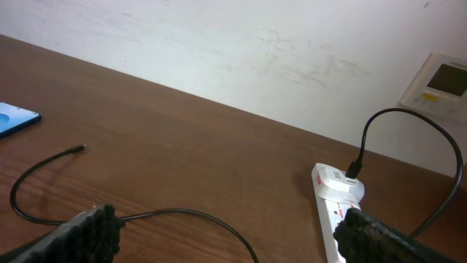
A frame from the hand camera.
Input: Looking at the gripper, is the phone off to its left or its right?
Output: left
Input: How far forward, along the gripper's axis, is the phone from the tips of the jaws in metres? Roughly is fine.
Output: 0.26 m
